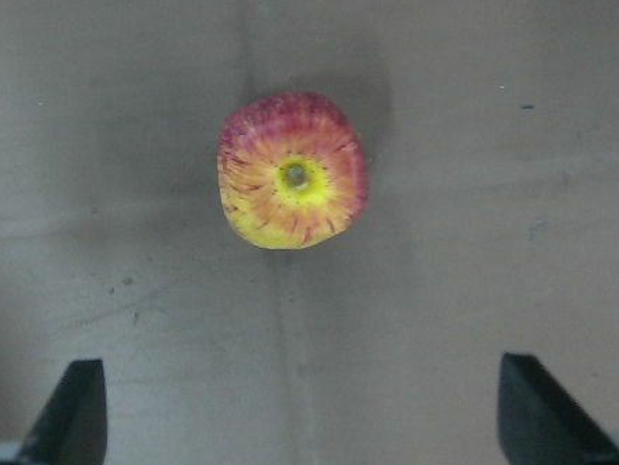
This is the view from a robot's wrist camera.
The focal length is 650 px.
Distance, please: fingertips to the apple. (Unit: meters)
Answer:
0.107 m
